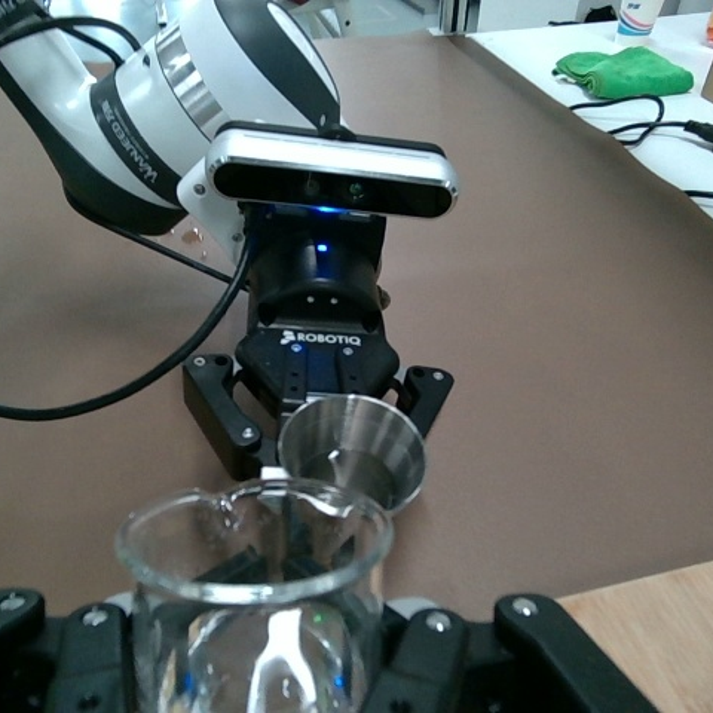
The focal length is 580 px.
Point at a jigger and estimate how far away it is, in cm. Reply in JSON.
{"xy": [351, 449], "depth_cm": 22.5}
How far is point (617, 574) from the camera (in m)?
0.288
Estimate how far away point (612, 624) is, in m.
0.252
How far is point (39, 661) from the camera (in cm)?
9.8
